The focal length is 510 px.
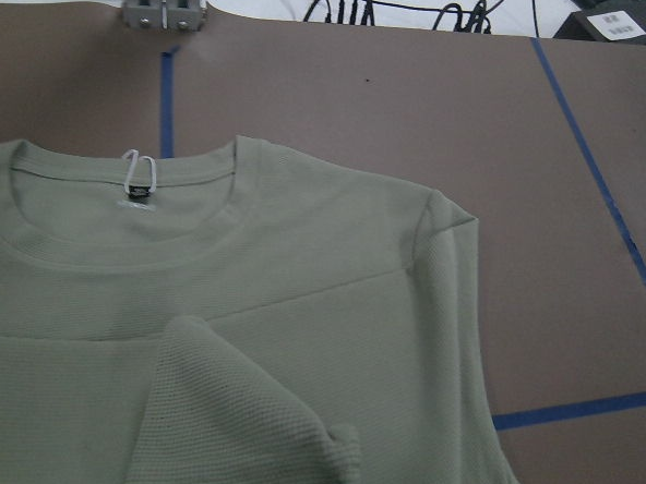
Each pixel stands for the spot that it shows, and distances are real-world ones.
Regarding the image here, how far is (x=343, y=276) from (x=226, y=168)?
0.127 meters

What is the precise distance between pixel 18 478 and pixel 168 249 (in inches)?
6.33

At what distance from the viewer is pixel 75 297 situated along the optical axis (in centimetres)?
32.7

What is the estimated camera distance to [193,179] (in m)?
0.392

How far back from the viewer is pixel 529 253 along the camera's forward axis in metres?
0.430

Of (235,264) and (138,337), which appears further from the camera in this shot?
(235,264)

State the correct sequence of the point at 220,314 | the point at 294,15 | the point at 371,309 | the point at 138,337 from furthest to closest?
the point at 294,15, the point at 371,309, the point at 220,314, the point at 138,337

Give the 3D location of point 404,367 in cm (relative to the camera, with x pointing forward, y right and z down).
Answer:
(35.1, 5.6, 8.7)

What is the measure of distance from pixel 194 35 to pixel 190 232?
0.211m

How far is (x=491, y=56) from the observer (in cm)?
55.1

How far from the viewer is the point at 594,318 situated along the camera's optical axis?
0.410 metres

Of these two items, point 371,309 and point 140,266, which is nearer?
point 140,266

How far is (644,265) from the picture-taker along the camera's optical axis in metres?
0.450

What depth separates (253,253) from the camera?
0.370 metres

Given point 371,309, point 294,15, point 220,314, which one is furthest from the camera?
point 294,15

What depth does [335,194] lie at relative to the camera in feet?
1.360

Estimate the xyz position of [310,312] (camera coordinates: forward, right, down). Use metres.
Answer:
(0.356, -0.009, 0.049)

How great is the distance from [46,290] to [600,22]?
74.4 cm

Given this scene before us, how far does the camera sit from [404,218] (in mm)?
418

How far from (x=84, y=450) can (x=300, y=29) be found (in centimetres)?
41.2

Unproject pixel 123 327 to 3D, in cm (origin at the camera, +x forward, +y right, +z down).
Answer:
(32.4, -12.8, 5.5)

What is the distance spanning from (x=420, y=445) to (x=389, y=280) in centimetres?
11.9

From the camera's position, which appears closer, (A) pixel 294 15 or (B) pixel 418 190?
(B) pixel 418 190
